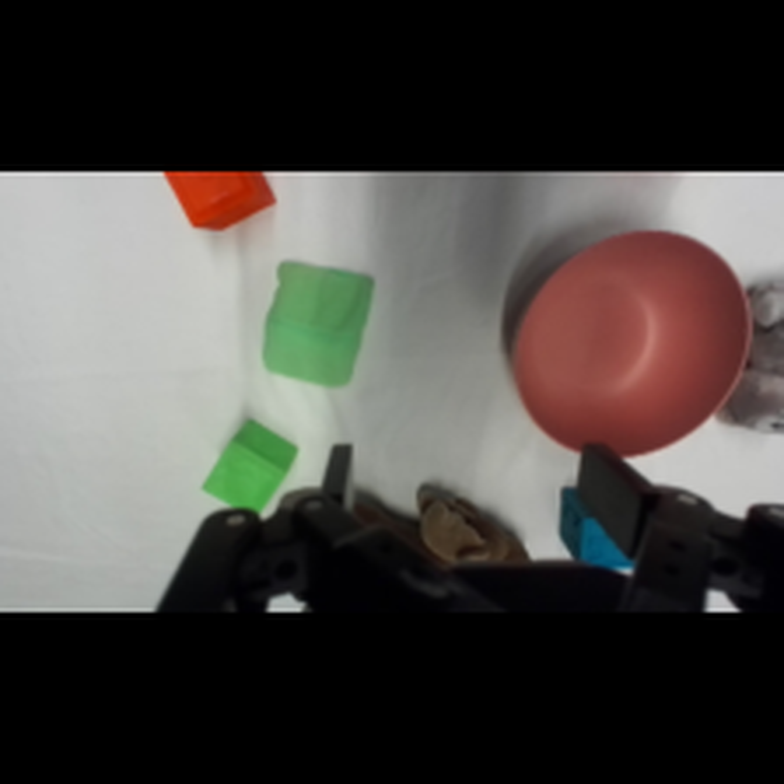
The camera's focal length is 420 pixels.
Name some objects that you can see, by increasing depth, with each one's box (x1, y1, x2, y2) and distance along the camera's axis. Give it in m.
red block: [164, 172, 276, 231]; 0.300 m
bright green cube: [262, 262, 374, 388]; 0.339 m
bright green cube: [203, 420, 298, 511]; 0.363 m
red bowl: [514, 231, 752, 458]; 0.374 m
blue block: [560, 490, 634, 570]; 0.384 m

